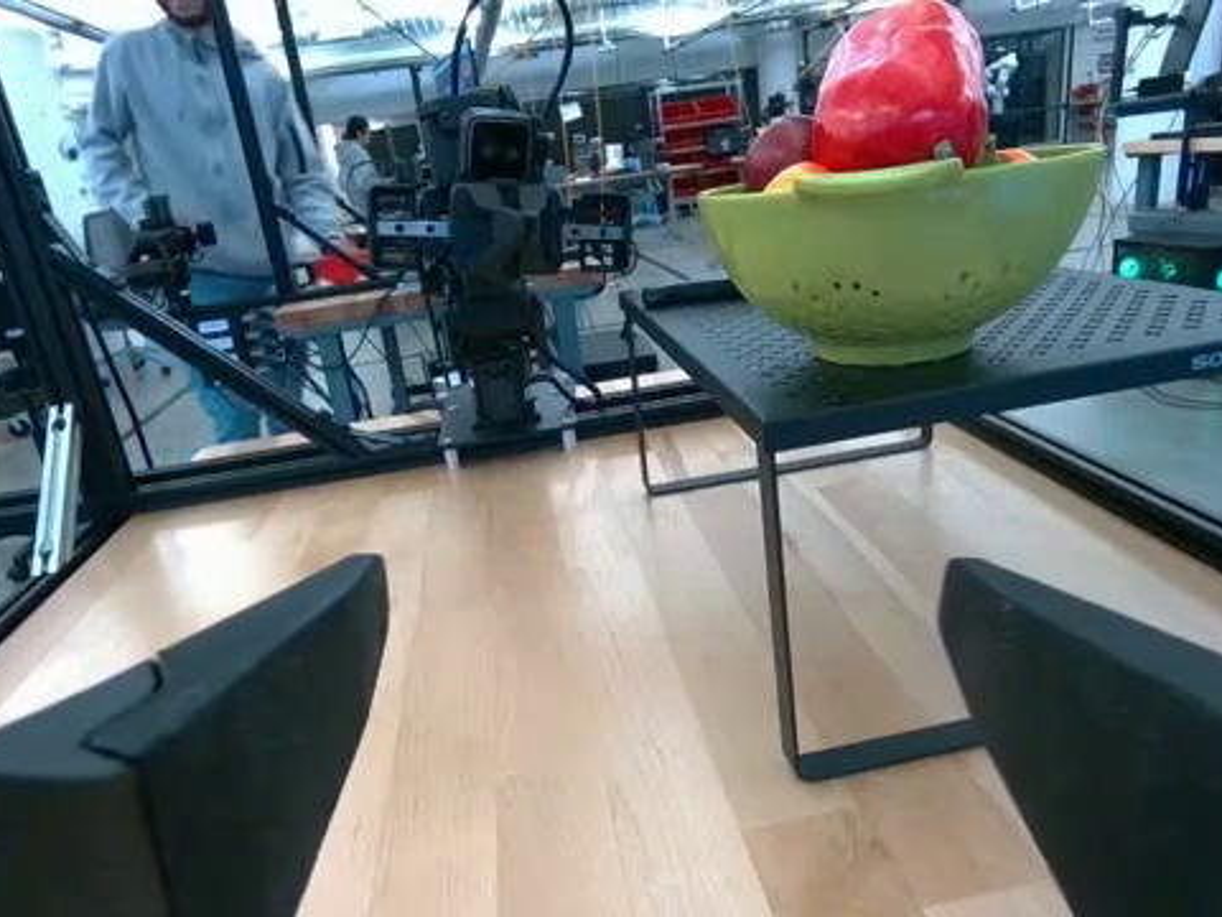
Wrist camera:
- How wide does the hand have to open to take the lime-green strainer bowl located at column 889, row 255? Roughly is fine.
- 116 mm
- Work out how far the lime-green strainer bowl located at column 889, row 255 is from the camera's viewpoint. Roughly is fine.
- 273 mm
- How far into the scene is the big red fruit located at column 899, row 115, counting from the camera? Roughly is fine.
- 267 mm
